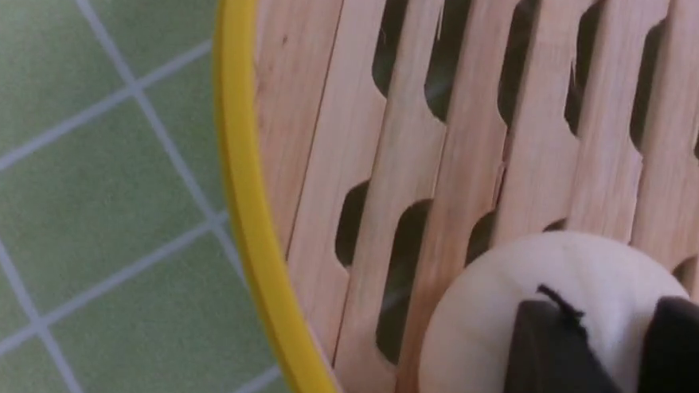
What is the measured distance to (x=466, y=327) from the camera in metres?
0.126

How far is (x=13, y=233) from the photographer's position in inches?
6.94

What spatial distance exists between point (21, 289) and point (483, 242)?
0.112 m

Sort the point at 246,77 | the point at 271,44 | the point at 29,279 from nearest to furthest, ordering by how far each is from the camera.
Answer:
1. the point at 246,77
2. the point at 271,44
3. the point at 29,279

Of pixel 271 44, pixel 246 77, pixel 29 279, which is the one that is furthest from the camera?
pixel 29 279

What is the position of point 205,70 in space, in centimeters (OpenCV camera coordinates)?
(-3.7, -3.2, 18.1)

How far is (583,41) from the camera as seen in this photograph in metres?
0.160

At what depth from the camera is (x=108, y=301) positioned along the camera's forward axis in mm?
176

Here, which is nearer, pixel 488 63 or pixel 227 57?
pixel 227 57

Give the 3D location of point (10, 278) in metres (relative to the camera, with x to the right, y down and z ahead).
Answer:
(-0.083, 0.020, 0.175)

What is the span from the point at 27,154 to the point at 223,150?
0.282 ft

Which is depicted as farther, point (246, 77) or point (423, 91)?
point (423, 91)

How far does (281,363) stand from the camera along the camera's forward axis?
0.116 metres

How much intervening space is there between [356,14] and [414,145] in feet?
0.102

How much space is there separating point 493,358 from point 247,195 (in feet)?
0.163

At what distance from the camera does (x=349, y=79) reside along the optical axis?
154mm

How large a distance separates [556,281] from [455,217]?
1.27 inches

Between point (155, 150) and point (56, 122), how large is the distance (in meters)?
0.026

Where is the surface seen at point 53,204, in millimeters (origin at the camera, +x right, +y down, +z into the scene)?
(-74, 2, 177)

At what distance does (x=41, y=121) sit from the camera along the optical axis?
7.03 inches

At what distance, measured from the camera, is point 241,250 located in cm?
11.7

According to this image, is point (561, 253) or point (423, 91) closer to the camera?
point (561, 253)

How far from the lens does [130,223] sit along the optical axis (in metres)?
0.178
